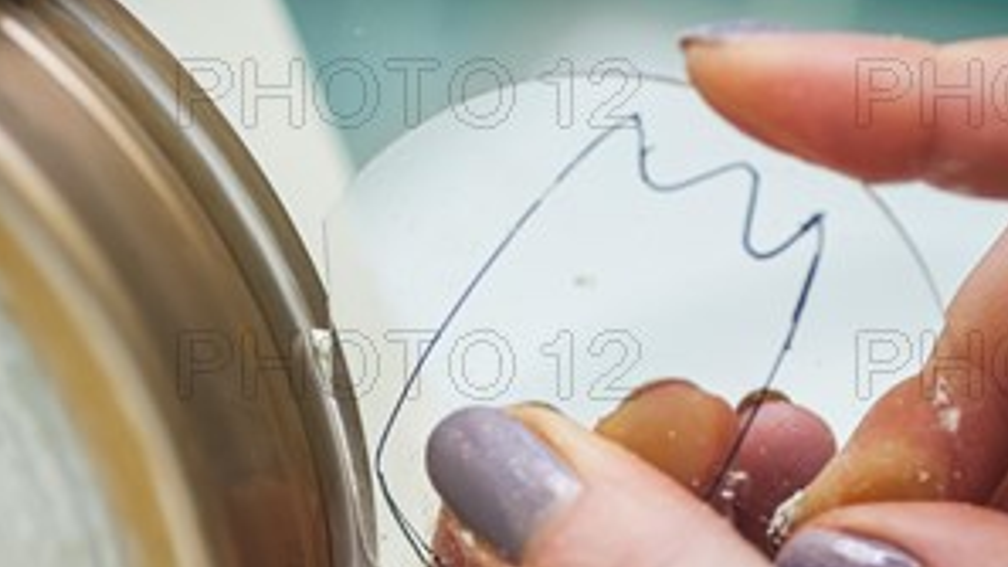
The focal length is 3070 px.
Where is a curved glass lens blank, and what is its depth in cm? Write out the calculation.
Pixel: (599, 290)
Opposite edges: (347, 364), (890, 208)
Apparent span = √((890 - 347)² + (364 - 208)²) = 565 px
Physical span ≈ 5.8 cm
Depth = focal length · physical span / apparent span = 3070 · 5.8 / 565 = 31.5 cm
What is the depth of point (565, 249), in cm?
31.1
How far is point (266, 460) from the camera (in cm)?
25.8
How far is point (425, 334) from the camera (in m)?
0.312
